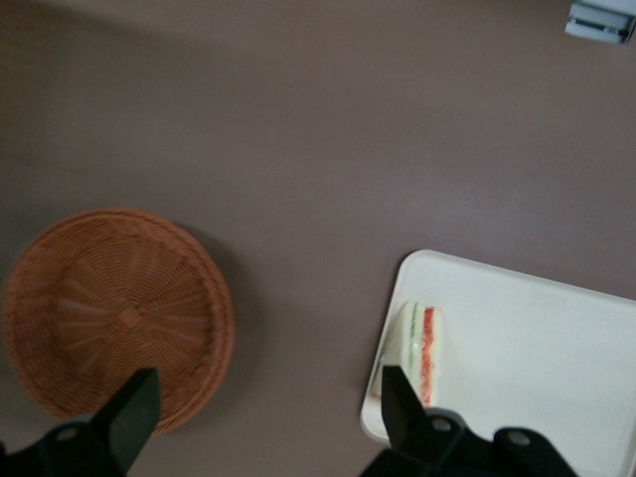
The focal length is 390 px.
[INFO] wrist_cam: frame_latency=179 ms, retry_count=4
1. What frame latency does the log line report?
179 ms
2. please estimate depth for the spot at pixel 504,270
51.5 cm.
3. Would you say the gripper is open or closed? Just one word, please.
Open
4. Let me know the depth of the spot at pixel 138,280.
51.6 cm.
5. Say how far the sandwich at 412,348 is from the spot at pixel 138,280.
37.8 cm.
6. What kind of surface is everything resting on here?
Everything is resting on a plain, smooth, greyish-brown surface.
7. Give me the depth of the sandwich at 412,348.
51.2 cm.
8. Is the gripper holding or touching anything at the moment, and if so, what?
The gripper doesn't appear to be holding anything.
